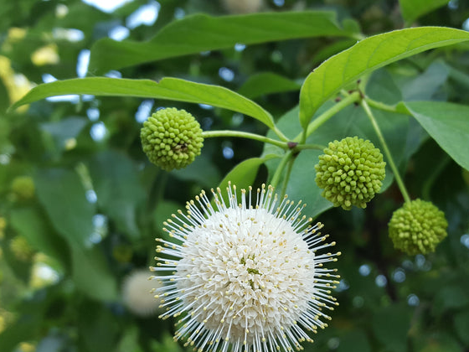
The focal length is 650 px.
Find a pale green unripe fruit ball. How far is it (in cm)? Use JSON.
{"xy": [350, 172], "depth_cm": 11.9}
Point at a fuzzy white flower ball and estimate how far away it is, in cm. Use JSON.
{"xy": [246, 276], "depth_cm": 12.7}
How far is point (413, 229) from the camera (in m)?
0.139
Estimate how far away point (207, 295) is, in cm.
12.8
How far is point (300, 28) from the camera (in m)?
0.156
